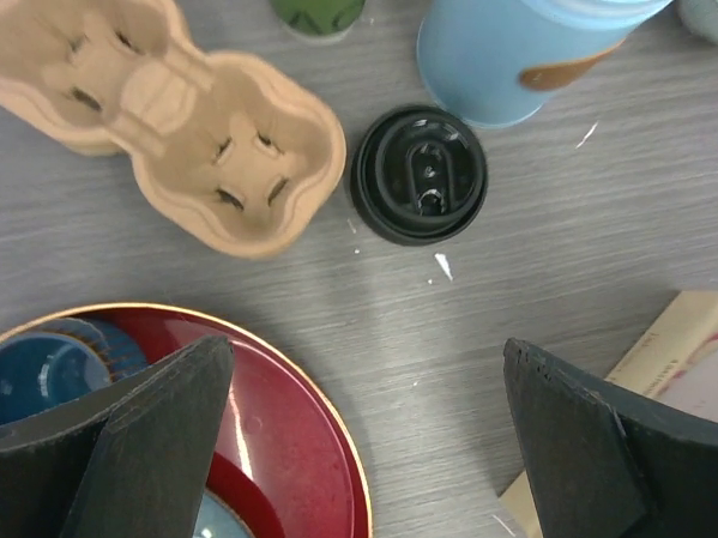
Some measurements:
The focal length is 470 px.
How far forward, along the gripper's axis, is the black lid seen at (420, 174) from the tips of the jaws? 15.8 centimeters
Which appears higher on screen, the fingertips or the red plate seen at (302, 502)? The fingertips
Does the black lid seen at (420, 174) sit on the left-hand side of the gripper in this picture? No
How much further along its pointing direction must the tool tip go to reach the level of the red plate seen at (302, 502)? 1.2 centimeters
